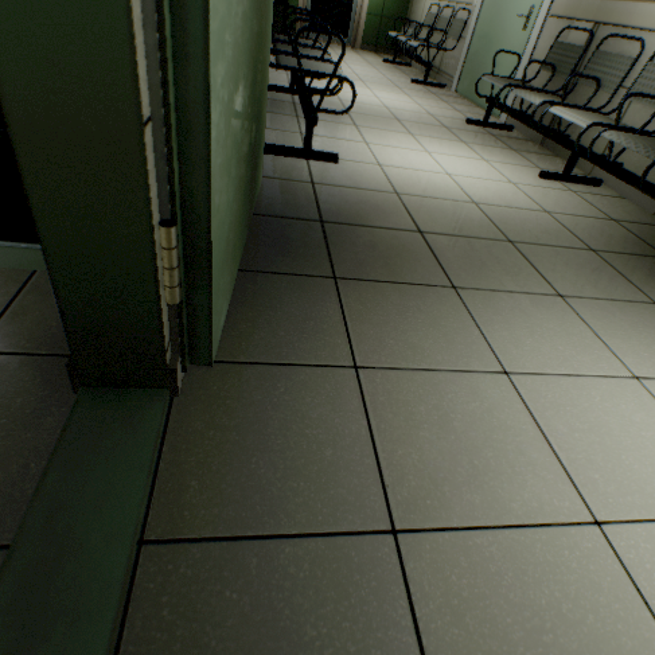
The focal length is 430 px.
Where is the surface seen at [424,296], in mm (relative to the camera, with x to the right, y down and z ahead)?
(377, -119, 1669)

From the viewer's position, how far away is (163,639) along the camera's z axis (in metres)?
0.69

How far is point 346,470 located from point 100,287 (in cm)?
66

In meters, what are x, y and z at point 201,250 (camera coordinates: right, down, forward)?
(-0.27, -0.17, 0.94)

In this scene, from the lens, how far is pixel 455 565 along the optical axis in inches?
33.9

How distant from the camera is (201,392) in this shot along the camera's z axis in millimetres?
1115

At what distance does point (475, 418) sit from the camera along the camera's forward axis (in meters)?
1.19

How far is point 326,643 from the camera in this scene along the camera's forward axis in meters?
0.72

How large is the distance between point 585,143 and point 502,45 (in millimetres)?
2209

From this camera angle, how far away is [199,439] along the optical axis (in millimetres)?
1002

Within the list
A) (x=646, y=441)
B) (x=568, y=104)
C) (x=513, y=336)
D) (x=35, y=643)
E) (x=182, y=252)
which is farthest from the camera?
(x=568, y=104)

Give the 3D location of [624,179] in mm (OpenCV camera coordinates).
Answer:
(1917, -951, 2766)

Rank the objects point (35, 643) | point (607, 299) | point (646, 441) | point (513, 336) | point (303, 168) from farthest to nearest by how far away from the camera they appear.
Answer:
point (303, 168)
point (607, 299)
point (513, 336)
point (646, 441)
point (35, 643)

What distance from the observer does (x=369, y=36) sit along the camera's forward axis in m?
8.84

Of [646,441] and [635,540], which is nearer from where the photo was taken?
[635,540]

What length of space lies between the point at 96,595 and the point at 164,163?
0.75 meters

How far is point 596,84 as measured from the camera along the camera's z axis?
3248 mm

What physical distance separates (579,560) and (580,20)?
4.71 m

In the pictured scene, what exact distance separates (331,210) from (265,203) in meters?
0.33

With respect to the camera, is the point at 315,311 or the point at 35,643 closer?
the point at 35,643

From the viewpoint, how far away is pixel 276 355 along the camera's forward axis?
127cm

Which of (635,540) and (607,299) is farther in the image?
(607,299)

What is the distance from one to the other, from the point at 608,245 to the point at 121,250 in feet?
8.46
